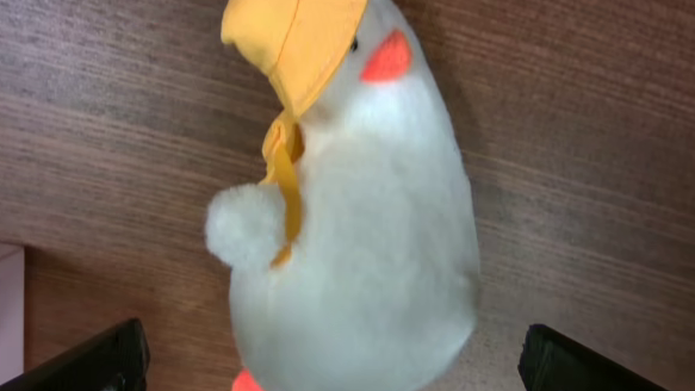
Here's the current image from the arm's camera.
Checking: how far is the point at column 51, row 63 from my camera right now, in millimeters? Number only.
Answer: 140
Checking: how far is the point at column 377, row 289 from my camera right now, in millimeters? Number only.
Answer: 94
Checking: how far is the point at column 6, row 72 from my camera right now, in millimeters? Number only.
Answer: 139
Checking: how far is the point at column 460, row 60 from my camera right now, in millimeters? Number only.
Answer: 149
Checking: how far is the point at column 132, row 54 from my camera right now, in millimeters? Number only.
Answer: 141
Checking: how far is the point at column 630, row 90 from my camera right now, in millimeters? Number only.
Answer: 156
